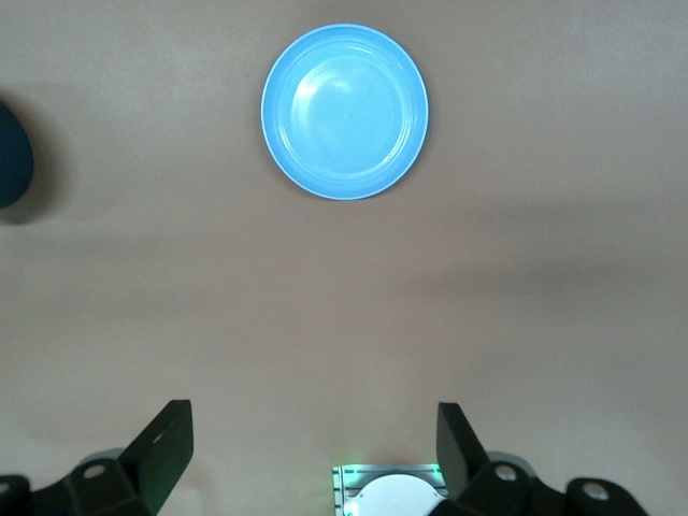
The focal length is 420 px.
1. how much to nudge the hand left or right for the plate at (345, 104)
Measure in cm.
Right 1.3 cm
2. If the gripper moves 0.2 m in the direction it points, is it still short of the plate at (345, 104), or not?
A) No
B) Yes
B) Yes
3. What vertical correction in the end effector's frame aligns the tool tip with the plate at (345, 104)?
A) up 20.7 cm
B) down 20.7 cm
A) up 20.7 cm
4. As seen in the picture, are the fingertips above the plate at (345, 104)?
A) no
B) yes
A) no
